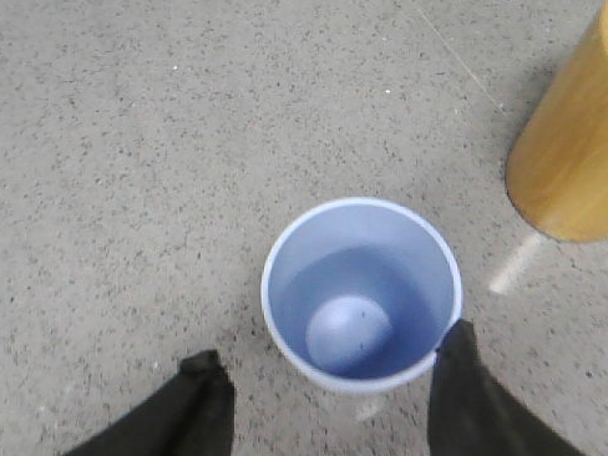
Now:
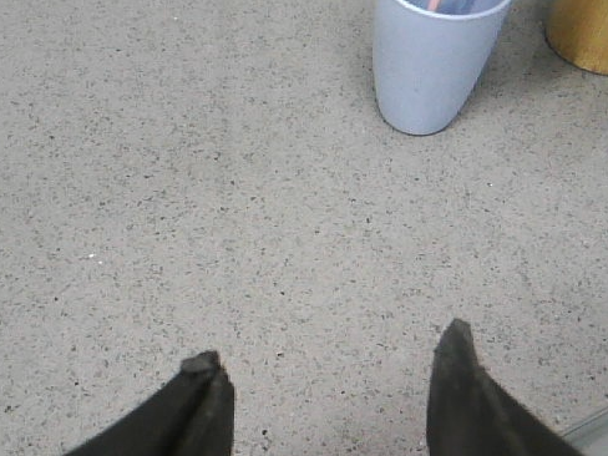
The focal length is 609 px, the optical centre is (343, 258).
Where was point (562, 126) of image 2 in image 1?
[536, 339]
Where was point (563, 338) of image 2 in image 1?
out of view
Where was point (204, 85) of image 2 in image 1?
[73, 350]
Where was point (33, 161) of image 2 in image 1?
out of view
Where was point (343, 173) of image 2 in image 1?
out of view
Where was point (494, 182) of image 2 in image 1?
hidden
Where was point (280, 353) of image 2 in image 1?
out of view
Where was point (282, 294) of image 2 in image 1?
out of view
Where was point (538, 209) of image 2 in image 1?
out of view
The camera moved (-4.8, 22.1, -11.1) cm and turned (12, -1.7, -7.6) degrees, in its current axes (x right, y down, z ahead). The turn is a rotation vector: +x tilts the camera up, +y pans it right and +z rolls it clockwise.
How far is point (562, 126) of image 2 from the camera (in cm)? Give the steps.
Match in image 1: (536, 339)
Lens distortion: small
With the camera's turn undone = (536, 339) rotated by (-12, 1.7, 7.6) degrees = (546, 504)
Shift in y = 504 - 126 = 378 px
Pixels from centre = 504 - 258 = 246 px
Depth = (focal length × move down - pixels from centre × move ahead) / shift = (609 × 22.1 - 246 × (-11.1)) / 378 = (13458.9 - (-2730.6)) / 378 = 16189.5 / 378 = 42.8 cm
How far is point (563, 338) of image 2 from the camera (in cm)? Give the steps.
Match in image 1: out of view, so can't triangulate
Depth ≈ 34.6 cm
